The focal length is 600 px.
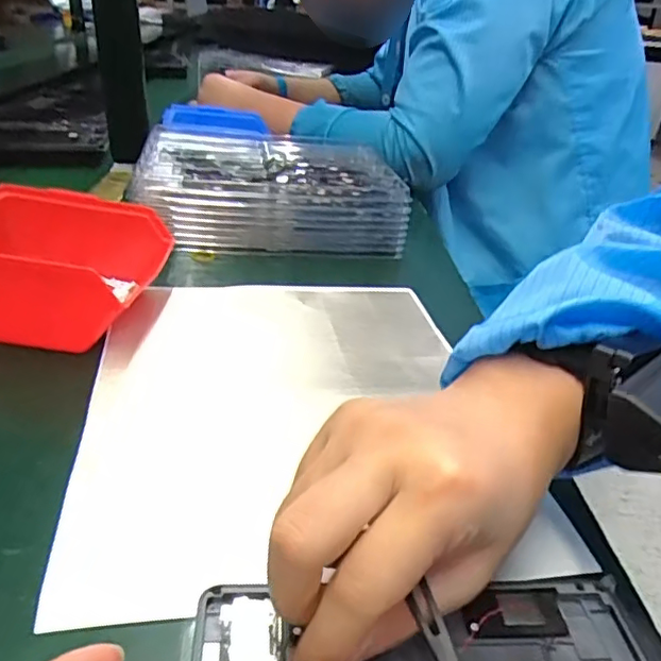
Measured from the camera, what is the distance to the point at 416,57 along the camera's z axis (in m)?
0.785

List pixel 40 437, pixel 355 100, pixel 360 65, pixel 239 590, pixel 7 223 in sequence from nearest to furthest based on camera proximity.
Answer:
1. pixel 239 590
2. pixel 40 437
3. pixel 7 223
4. pixel 355 100
5. pixel 360 65

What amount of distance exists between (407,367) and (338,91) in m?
0.883

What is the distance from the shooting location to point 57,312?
1.220 ft

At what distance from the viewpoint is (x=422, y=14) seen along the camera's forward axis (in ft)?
2.572

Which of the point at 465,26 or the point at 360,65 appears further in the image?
the point at 360,65

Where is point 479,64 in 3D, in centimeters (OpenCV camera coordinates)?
(19.5, -34.8, 78.7)

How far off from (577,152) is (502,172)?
0.414ft

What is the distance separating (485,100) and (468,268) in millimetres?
234

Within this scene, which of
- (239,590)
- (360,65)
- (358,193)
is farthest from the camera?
(360,65)

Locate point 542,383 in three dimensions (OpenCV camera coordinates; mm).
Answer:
(92, 23, 260)

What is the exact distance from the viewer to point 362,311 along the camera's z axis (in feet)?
1.588

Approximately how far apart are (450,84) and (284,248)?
360 mm

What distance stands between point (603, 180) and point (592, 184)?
0.031m

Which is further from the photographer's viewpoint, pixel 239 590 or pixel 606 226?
pixel 606 226

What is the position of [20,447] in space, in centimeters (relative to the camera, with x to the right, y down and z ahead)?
(-16.0, 6.1, 31.0)

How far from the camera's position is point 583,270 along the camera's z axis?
0.958 feet

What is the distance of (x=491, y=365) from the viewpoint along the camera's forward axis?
0.881 ft

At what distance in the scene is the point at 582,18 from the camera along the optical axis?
0.834m

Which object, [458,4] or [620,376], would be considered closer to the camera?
[620,376]

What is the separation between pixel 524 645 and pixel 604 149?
0.867 m

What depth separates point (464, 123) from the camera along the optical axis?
803mm

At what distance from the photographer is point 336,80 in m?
1.170
